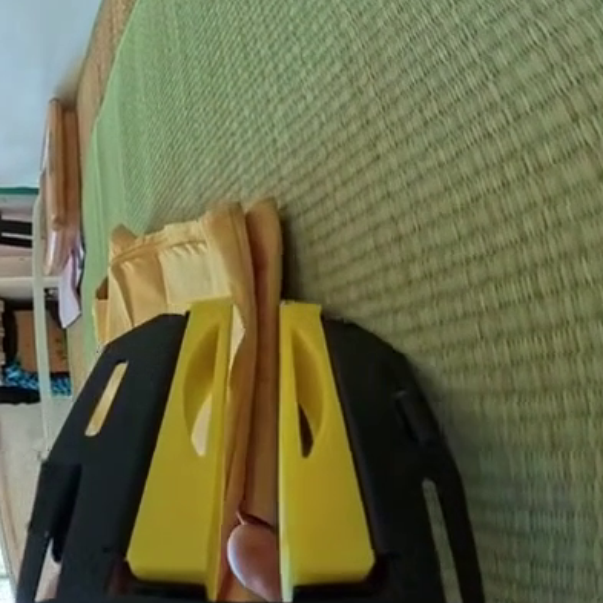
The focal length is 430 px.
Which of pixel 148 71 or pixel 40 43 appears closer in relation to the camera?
pixel 148 71

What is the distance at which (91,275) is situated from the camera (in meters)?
0.797

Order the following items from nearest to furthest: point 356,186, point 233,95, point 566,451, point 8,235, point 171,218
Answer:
point 566,451, point 356,186, point 233,95, point 171,218, point 8,235

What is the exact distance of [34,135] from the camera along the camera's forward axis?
107.9 centimetres

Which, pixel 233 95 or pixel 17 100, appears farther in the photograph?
pixel 17 100

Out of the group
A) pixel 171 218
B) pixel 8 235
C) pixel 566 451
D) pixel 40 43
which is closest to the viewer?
pixel 566 451

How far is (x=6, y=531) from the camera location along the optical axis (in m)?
2.496

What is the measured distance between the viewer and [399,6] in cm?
14.6

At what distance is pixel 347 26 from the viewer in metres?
0.171

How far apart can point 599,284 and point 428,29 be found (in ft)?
0.341

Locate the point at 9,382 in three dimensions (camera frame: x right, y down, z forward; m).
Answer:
(-1.882, 0.524, 2.379)

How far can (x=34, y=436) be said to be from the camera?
2709mm

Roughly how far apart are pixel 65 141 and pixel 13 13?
0.334 metres

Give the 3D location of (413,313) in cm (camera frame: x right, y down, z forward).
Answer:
(4.0, 0.4, 15.3)

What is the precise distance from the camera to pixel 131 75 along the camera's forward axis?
48.9cm

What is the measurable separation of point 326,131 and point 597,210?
125 millimetres

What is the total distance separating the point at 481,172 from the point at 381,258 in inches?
2.05

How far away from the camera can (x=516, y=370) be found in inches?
4.72

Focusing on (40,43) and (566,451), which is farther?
(40,43)

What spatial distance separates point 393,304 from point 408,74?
0.086 meters

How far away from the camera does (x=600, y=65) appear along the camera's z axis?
0.090 meters

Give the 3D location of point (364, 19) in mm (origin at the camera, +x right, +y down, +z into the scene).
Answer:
(29, -119, 162)

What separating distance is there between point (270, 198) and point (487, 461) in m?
0.150
